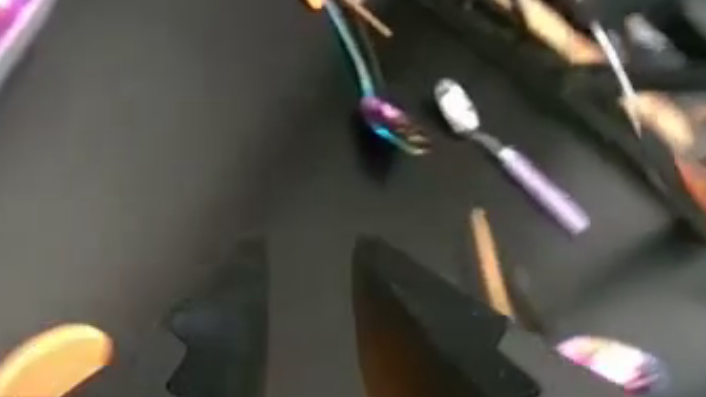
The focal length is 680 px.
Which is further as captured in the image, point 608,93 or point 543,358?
point 608,93

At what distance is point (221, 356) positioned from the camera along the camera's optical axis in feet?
0.217

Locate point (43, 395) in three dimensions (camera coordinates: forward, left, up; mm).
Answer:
(216, 102, -66)

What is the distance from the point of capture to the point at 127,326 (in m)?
0.312

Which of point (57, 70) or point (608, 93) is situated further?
point (608, 93)

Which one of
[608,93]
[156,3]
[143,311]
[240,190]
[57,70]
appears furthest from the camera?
[608,93]

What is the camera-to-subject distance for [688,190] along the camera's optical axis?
713 millimetres

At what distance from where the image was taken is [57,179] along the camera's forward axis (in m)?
0.326

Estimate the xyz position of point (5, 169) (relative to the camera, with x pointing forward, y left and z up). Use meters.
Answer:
(0.311, 0.170, 0.014)

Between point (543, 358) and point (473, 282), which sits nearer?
point (543, 358)

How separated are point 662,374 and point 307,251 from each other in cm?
30.6

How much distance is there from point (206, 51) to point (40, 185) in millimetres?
161

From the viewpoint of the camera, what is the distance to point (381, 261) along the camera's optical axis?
0.316ft

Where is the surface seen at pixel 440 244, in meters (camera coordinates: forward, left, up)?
(0.476, -0.056, -0.030)

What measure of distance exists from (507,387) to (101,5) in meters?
0.401

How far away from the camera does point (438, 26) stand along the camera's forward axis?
631 mm

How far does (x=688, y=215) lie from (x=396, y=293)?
701 mm

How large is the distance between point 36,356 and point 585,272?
450 millimetres

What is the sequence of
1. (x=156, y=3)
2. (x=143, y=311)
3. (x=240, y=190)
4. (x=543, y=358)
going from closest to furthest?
(x=543, y=358) → (x=143, y=311) → (x=240, y=190) → (x=156, y=3)

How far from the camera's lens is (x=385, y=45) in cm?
56.5

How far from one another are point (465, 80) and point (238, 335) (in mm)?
558

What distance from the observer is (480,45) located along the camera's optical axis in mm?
649

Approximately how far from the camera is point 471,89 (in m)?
0.607
